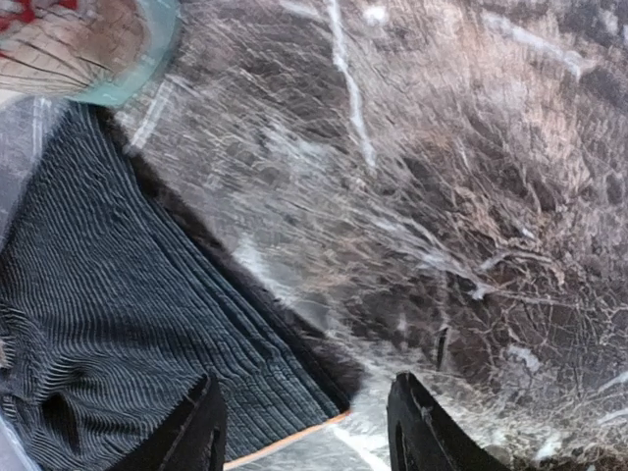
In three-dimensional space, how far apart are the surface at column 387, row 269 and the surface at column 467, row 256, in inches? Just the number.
1.1
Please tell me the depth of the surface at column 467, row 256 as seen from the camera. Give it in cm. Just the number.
10.2
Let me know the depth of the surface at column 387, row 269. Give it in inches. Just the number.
4.4
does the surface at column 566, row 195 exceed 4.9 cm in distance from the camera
Yes
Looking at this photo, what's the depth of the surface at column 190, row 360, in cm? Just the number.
13.7
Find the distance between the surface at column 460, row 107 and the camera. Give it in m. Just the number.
0.099
